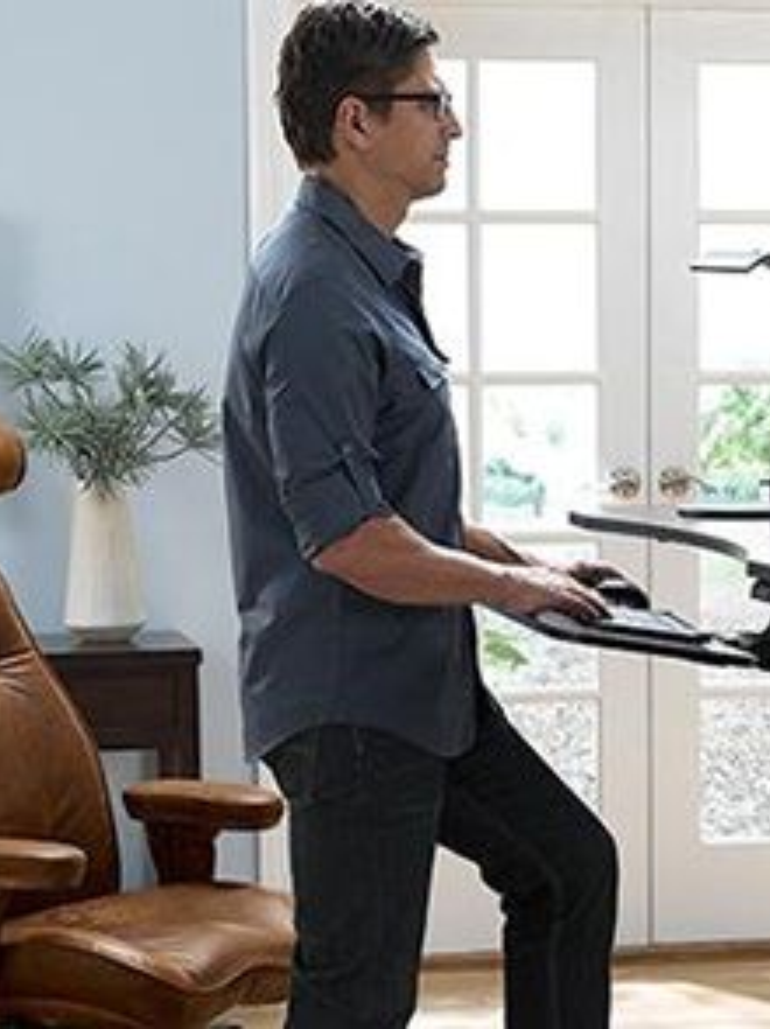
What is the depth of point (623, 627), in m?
3.205
